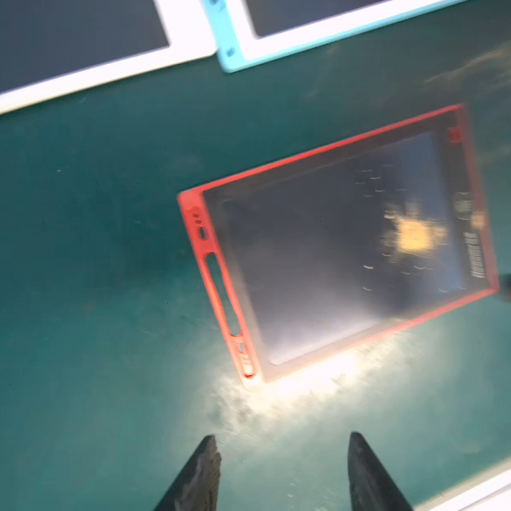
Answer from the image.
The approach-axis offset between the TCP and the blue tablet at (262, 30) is 18.0 centimetres.
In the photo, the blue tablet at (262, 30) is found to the left of the gripper.
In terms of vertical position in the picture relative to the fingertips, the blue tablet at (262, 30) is further up.
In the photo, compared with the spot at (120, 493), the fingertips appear higher.
